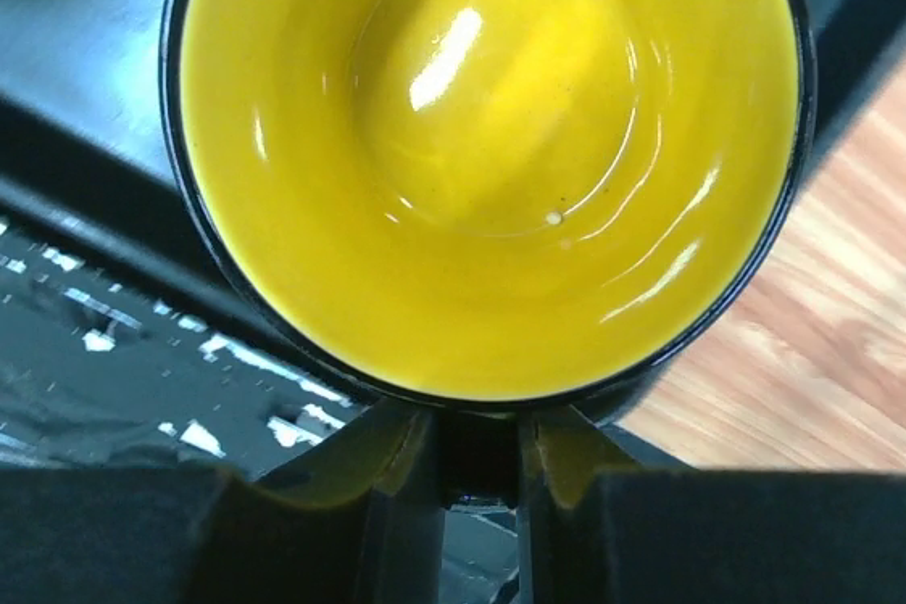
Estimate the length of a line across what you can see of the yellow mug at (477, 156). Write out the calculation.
True size: about 8.6 cm
Edge pixels: (174, 156), (803, 156)
Apparent size = 803 - 174 = 629 px
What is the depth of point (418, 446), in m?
0.088
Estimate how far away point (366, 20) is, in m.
0.122
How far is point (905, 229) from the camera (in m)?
0.216
